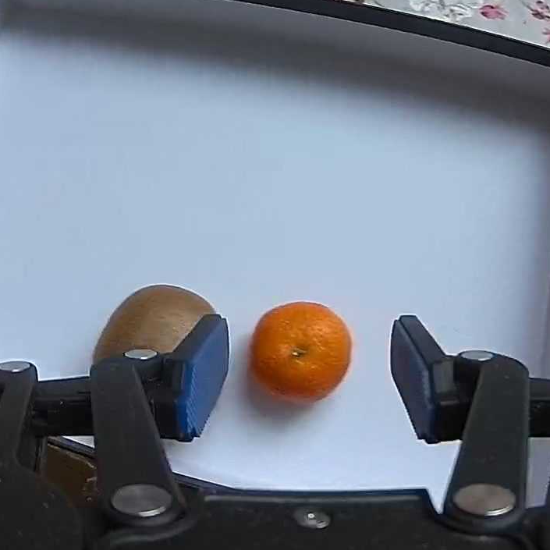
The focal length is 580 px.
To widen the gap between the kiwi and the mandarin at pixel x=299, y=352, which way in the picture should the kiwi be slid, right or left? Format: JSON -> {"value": "left"}
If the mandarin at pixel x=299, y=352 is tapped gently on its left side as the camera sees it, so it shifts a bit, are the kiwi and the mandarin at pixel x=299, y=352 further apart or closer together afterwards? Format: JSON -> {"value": "further apart"}
